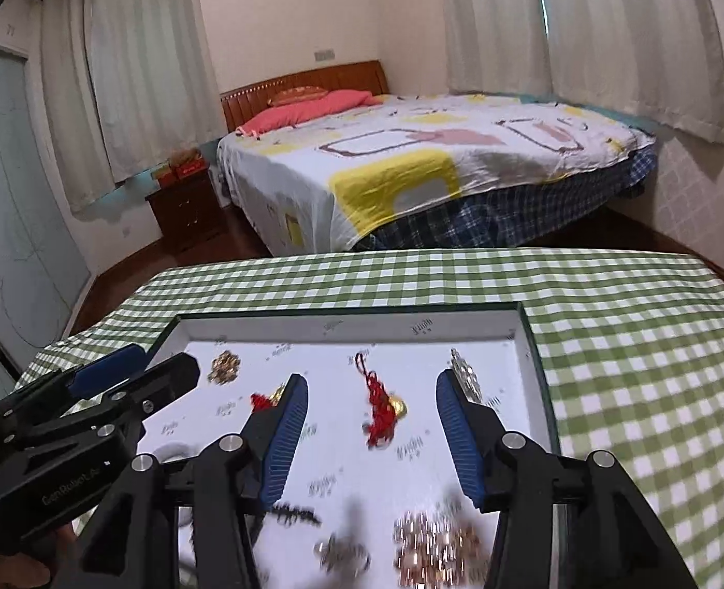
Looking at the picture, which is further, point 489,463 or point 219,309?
point 219,309

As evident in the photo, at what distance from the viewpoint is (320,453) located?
187mm

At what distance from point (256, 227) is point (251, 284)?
99.4 centimetres

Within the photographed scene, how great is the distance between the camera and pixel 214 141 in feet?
6.301

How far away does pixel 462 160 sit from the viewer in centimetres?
47.9

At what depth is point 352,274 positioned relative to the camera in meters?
0.381

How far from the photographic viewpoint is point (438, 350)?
0.238 meters

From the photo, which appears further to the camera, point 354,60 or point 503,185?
point 354,60

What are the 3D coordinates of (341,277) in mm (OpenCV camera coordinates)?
(-25, -20, 382)

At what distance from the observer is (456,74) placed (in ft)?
5.190

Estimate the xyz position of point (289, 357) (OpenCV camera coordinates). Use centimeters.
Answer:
(-6.2, 5.3, 26.4)

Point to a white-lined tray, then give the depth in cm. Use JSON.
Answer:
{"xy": [348, 317], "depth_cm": 25.2}

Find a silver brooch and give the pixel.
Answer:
[463,372]

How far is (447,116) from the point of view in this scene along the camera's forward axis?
0.874 meters

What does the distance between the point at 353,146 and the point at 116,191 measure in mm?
2182

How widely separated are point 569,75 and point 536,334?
1546 millimetres

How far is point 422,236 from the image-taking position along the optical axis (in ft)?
1.629

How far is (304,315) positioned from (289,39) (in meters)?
2.624

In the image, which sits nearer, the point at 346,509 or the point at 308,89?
the point at 346,509
